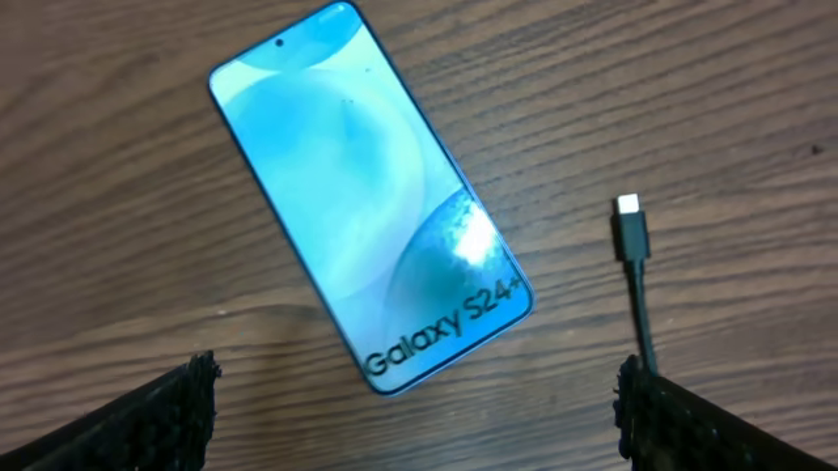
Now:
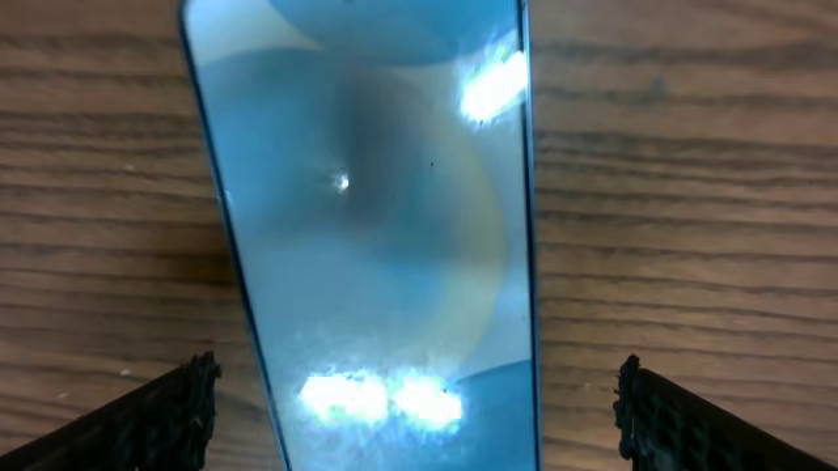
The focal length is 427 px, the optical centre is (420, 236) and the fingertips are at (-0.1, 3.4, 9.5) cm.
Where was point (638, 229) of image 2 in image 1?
[493, 94]
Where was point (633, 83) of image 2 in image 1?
[443, 27]
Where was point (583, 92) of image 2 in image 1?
[420, 41]
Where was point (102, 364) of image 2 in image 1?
[207, 311]
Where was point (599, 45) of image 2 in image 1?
[416, 19]
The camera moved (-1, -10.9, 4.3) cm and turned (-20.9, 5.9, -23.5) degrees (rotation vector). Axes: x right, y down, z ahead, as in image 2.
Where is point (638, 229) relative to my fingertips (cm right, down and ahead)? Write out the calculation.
Same point in image 1: (493, 94)
Lens distortion: small
Corrected for the turn = (493, 94) rotated by (20.9, -5.9, 23.5) degrees = (554, -59)
Parallax in y = -59 - 229 = -288 px
Pixels from centre = -59 - 236 = -295 px
Depth = (focal length * move down - pixels from centre * move ahead) / parallax = (427 * (-10.9) - (-295) * 4.3) / (-288) = (-4654.3 - (-1268.5)) / (-288) = -3385.8 / (-288) = 11.8 cm
Right of the camera = (x - centre x) * depth / focal length = (638 - 420) * 11.8 / 427 = 6.0 cm
Down from the camera = (y - centre y) * depth / focal length = (229 - 236) * 11.8 / 427 = -0.2 cm
From the fingertips = (right, down, depth) - fingertips = (6.0, -0.2, 11.8) - (-0.1, 3.4, 9.5) = (6.1, -3.6, 2.3) cm
Between the fingers? no
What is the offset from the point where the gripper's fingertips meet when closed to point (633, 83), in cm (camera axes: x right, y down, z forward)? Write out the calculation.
Same point in image 1: (443, 27)
Lens distortion: small
Corrected for the turn = (443, 27) rotated by (20.9, -5.9, 23.5) degrees = (543, -182)
Parallax in y = -182 - 83 = -265 px
Pixels from centre = -182 - 236 = -418 px
Depth = (focal length * move down - pixels from centre * move ahead) / parallax = (427 * (-10.9) - (-418) * 4.3) / (-265) = (-4654.3 - (-1797.4)) / (-265) = -2856.9 / (-265) = 10.8 cm
Right of the camera = (x - centre x) * depth / focal length = (633 - 420) * 10.8 / 427 = 5.4 cm
Down from the camera = (y - centre y) * depth / focal length = (83 - 236) * 10.8 / 427 = -3.9 cm
From the fingertips = (right, down, depth) - fingertips = (5.4, -3.9, 10.8) - (-0.1, 3.4, 9.5) = (5.5, -7.3, 1.3) cm
Between the fingers? no
